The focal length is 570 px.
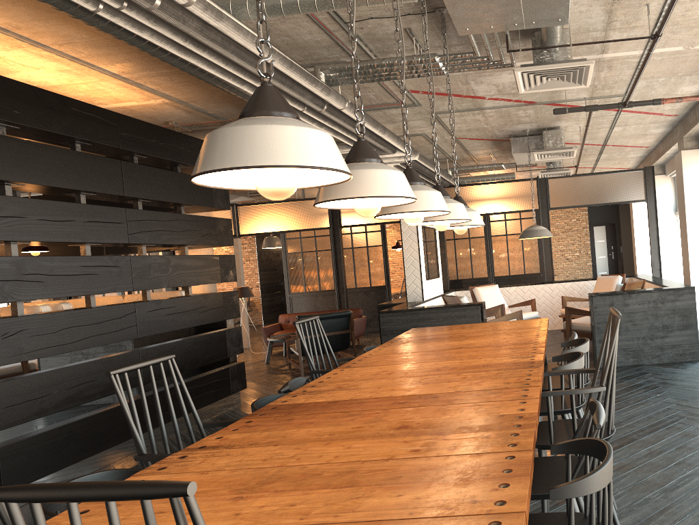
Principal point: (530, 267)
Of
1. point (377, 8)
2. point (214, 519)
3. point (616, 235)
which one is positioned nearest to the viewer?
point (214, 519)

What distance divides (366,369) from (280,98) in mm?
1927

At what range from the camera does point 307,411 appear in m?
2.21

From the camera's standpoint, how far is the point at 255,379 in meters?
7.38

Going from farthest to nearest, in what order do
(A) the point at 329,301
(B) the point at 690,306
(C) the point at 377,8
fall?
1. (A) the point at 329,301
2. (B) the point at 690,306
3. (C) the point at 377,8

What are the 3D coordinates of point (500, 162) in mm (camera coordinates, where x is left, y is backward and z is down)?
(563, -10677, -1988)

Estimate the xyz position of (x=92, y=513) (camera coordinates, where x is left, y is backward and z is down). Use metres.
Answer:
(1.05, -1.37, 0.59)

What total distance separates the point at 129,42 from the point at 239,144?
3.02 m

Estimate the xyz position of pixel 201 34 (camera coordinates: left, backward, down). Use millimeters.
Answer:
(1854, -3197, -1314)

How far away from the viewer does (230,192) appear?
11632 millimetres

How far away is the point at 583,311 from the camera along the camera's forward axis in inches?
276

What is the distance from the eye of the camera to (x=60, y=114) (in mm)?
4055

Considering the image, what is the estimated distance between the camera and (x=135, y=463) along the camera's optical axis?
4.28 metres

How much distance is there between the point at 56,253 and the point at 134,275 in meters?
2.13

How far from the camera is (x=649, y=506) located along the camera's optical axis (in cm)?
289

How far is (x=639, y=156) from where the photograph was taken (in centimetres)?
1142

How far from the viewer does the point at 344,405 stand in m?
2.26

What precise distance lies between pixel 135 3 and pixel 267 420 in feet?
7.16

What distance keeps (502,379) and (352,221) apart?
891 cm

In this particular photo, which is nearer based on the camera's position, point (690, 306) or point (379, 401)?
point (379, 401)

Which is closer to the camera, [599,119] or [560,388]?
[560,388]

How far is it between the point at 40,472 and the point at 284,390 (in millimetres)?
2035

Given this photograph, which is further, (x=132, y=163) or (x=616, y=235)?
(x=616, y=235)
